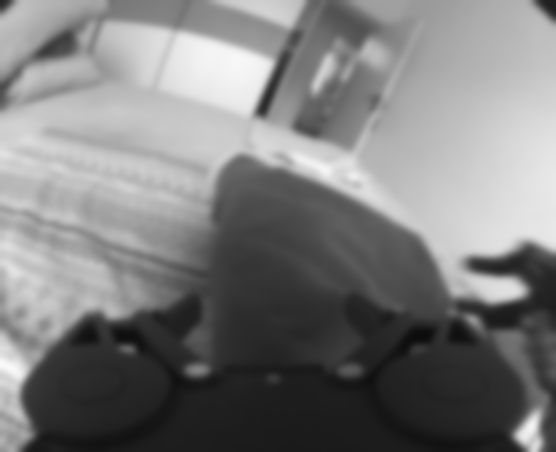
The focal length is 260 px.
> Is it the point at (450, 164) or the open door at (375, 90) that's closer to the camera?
The point at (450, 164).
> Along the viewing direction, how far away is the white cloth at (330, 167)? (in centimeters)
89.3cm.
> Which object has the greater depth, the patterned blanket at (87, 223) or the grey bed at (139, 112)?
The grey bed.
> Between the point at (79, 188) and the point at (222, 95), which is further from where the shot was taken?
The point at (222, 95).
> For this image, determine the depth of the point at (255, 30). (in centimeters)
155.8cm.
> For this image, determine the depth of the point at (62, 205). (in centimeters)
26.0cm.
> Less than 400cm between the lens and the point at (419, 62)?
Yes.
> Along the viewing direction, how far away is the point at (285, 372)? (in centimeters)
6.1cm.
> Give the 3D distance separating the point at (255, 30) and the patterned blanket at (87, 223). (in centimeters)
205.8cm.
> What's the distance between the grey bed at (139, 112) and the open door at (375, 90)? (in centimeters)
200.9cm.
